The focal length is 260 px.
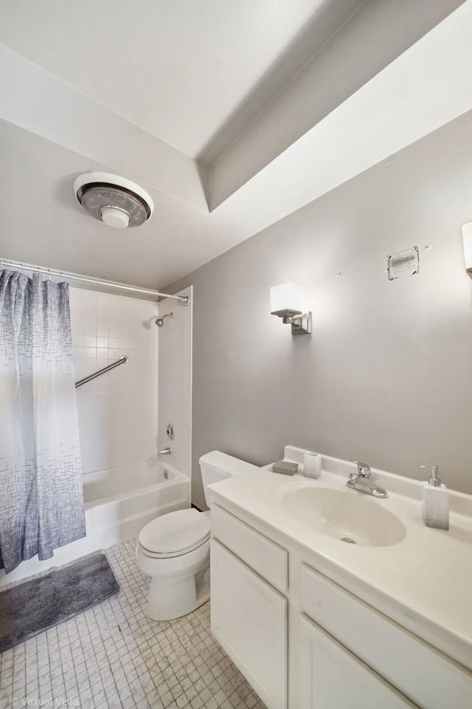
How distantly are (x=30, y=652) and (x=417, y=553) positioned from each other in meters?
1.71

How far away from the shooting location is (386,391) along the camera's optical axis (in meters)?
1.05

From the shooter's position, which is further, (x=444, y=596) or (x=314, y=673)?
(x=314, y=673)

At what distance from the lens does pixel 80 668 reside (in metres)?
1.12

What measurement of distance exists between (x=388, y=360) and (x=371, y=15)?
1.10 m

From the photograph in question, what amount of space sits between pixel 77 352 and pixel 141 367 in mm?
612

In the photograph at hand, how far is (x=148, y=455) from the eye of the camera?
2768mm

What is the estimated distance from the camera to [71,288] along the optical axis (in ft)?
7.89

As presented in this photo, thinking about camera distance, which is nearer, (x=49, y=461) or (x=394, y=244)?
(x=394, y=244)

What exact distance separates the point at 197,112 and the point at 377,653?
180cm

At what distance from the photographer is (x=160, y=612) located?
4.40 feet

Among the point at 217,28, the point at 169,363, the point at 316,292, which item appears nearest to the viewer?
the point at 217,28

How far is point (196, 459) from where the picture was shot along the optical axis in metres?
2.16

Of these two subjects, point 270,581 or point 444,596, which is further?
point 270,581

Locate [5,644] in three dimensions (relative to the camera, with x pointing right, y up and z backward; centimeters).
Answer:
(-107, -134, -122)

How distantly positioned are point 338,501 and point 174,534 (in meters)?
0.97

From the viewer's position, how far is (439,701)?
18.9 inches

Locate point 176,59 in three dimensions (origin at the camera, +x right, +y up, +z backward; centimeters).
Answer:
(-21, 104, -92)

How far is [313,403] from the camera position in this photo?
1.30 metres

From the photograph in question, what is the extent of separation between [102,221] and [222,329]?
37.8 inches

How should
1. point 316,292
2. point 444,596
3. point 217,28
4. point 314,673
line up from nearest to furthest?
point 444,596
point 314,673
point 217,28
point 316,292

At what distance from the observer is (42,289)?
1822 millimetres

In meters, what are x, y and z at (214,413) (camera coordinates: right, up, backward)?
(-0.16, -0.44, -1.96)
